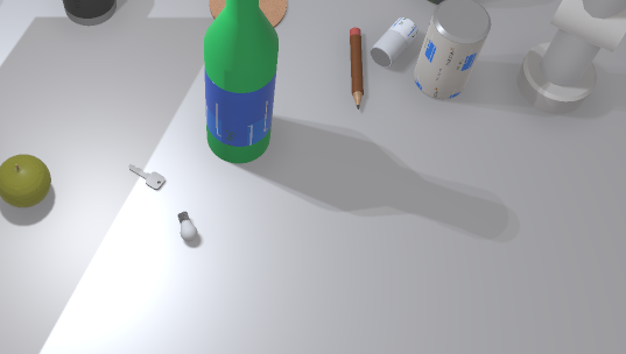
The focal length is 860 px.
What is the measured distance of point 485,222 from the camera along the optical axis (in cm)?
99.9

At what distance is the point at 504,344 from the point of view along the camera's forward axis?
3.060 ft

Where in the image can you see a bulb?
[187,227]

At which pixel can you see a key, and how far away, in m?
(149, 177), 0.982 m

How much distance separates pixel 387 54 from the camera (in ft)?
3.484

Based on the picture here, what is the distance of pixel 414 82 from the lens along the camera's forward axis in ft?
3.553

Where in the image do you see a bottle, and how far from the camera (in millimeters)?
[240, 68], 838 millimeters

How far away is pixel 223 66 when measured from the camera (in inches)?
33.11

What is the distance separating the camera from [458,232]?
0.990 meters

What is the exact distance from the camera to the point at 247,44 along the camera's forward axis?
823 millimetres
